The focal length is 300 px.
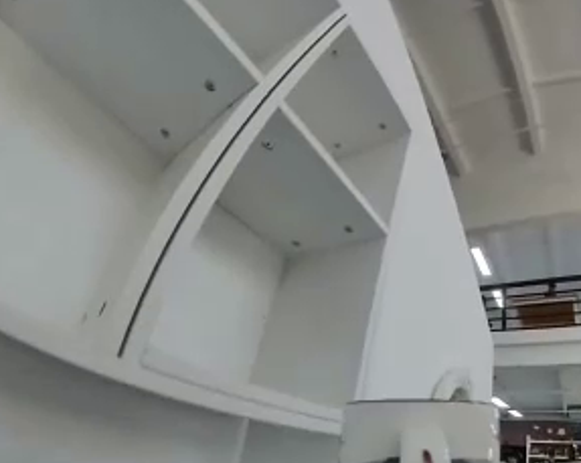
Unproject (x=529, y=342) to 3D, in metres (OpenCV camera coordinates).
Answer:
(2.911, 1.314, 2.819)

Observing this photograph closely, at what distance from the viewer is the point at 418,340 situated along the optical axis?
971 millimetres

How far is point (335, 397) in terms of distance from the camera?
14.60 inches

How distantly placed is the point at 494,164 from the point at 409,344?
6274mm

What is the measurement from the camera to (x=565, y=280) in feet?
10.503

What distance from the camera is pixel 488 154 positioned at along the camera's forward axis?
553.9 centimetres

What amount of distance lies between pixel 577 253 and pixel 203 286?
22.946 feet

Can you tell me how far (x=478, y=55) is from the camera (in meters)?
4.434

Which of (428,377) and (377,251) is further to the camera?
(428,377)

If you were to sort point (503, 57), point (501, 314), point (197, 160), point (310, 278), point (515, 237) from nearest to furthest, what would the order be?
point (197, 160)
point (310, 278)
point (501, 314)
point (503, 57)
point (515, 237)

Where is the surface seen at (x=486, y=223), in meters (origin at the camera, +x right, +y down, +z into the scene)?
(3.495, -0.314, 4.890)

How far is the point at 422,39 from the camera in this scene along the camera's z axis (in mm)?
4723

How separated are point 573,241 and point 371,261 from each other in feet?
21.349

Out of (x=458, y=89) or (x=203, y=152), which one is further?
(x=458, y=89)

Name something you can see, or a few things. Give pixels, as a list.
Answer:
- shelf (21, 164)

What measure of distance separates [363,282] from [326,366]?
0.468 feet

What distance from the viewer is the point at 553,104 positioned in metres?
4.175

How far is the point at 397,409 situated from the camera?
9.2 cm
